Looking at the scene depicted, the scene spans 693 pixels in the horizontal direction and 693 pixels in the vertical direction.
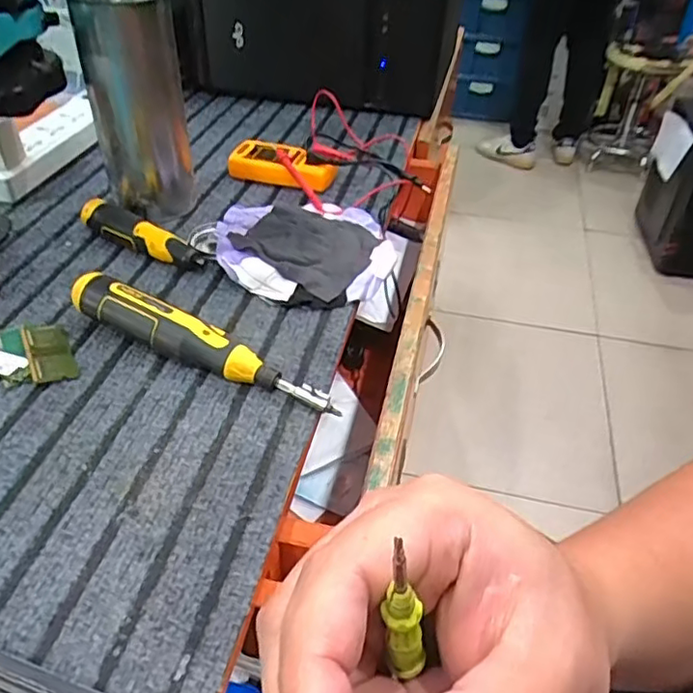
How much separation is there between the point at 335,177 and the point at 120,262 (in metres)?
0.261

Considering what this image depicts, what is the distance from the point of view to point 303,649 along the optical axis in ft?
0.483

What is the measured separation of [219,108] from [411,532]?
85.8cm

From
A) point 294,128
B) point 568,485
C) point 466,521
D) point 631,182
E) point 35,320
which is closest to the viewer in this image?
point 466,521

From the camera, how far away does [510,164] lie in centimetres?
246.9

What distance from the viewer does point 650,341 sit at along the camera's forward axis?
5.464ft

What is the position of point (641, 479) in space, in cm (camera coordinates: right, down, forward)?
(67.0, 30.2, 139.3)

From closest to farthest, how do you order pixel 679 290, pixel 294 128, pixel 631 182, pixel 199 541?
1. pixel 199 541
2. pixel 294 128
3. pixel 679 290
4. pixel 631 182

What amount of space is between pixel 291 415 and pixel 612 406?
1.296m

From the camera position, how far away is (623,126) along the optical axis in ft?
8.403

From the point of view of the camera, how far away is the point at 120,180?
2.039ft

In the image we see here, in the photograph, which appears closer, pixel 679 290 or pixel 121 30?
pixel 121 30

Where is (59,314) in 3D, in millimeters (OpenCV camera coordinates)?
(-240, -27, 511)

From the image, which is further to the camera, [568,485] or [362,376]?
[568,485]

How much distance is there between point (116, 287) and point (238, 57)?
0.609m

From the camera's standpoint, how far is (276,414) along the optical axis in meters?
0.429

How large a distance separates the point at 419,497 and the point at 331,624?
0.158ft

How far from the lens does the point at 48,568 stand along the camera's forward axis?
13.30 inches

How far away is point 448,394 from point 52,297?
106.6 centimetres

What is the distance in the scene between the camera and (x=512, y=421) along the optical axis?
144.8 cm

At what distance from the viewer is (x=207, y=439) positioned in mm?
410

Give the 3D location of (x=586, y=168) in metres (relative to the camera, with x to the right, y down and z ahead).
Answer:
(0.994, -0.738, 2.539)

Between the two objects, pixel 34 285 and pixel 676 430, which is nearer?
pixel 34 285
